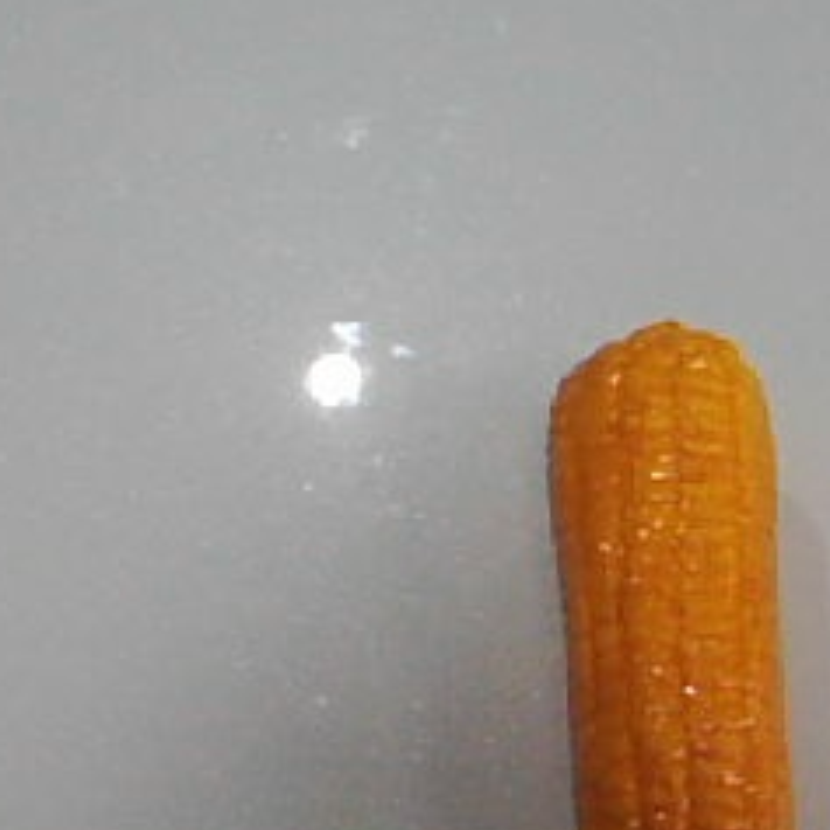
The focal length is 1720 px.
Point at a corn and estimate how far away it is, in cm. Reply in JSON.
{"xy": [660, 443], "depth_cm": 31.7}
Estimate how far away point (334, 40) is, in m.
0.430
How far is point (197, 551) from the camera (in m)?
0.378
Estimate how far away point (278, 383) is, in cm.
39.2
